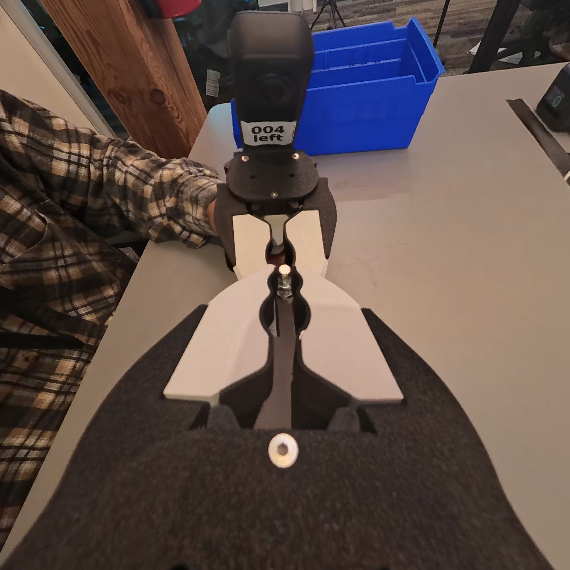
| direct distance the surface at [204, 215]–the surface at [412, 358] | 0.277 m |
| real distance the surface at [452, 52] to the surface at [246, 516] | 3.359 m |
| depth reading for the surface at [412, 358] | 0.075 m |
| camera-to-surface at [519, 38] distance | 1.661 m |
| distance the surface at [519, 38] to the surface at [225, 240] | 2.802 m |
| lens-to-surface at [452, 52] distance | 2.151 m |
